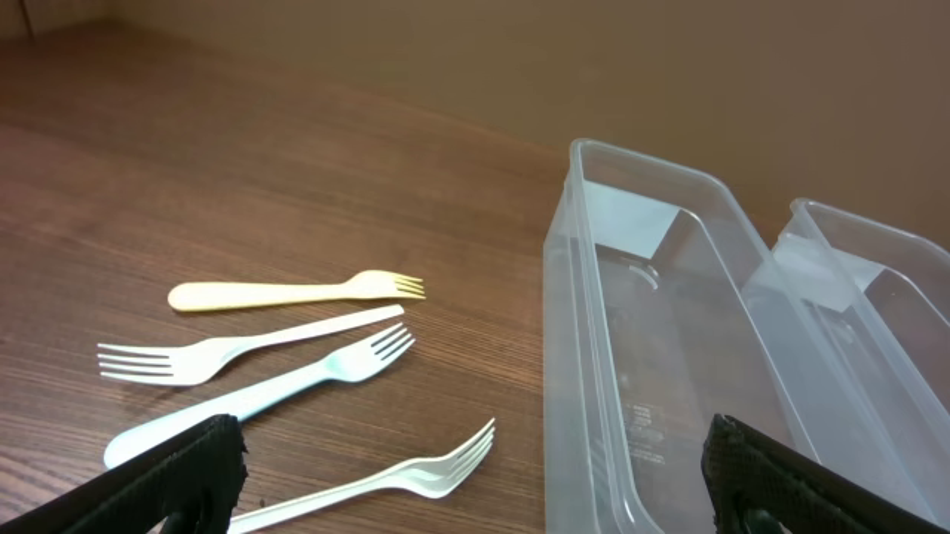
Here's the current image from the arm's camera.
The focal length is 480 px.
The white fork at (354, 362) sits 0.205 m from the gripper's fingertips.
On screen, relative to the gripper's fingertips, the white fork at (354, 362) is higher.
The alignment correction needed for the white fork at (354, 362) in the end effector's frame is 0.072 m to the left and 0.104 m down.
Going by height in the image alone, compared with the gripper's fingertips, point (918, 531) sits lower.
